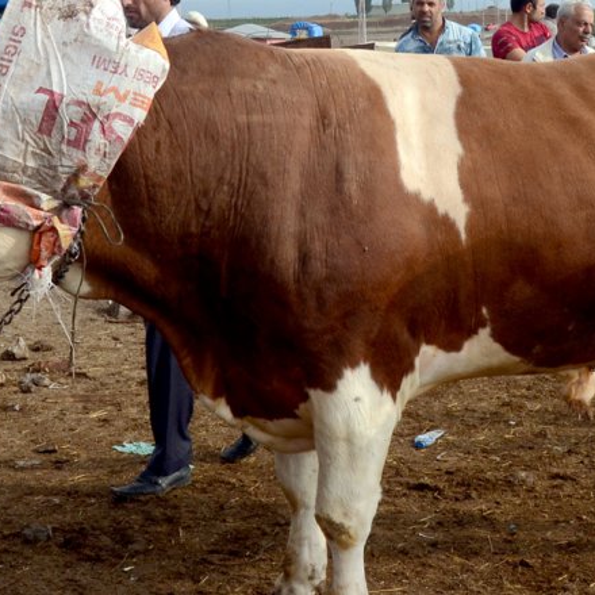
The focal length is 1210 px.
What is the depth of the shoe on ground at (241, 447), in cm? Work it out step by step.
Edges: (223, 463), (252, 439)
Physical span ≈ 18.3 cm
Apparent span = sqrt((252 - 223)^2 + (463 - 439)^2) = 38 px
Depth = focal length * physical span / apparent span = 1210 * 18.3 / 38 = 582.7 cm
